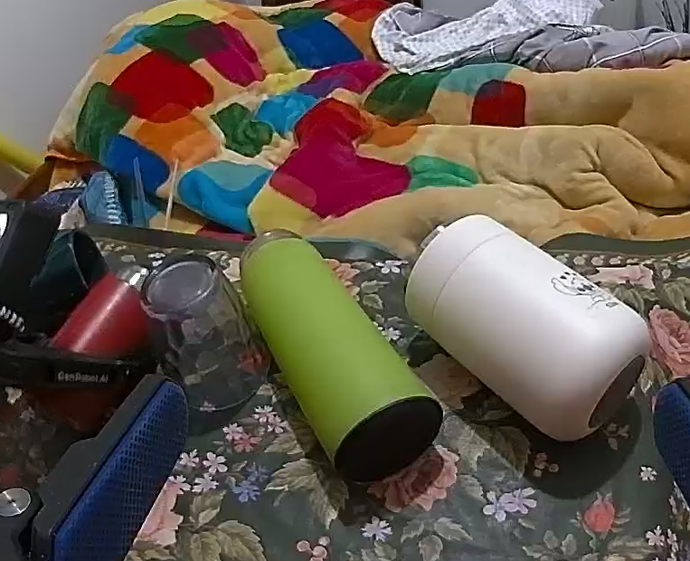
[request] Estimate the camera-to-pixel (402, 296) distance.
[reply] ~0.405 m
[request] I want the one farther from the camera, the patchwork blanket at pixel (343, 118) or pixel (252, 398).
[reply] the patchwork blanket at pixel (343, 118)
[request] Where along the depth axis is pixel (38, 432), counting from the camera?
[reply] ~0.356 m
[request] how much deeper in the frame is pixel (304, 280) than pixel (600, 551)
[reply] ~0.100 m
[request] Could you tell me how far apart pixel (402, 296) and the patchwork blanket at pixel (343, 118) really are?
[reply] ~0.402 m
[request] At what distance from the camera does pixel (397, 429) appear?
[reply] ~0.279 m
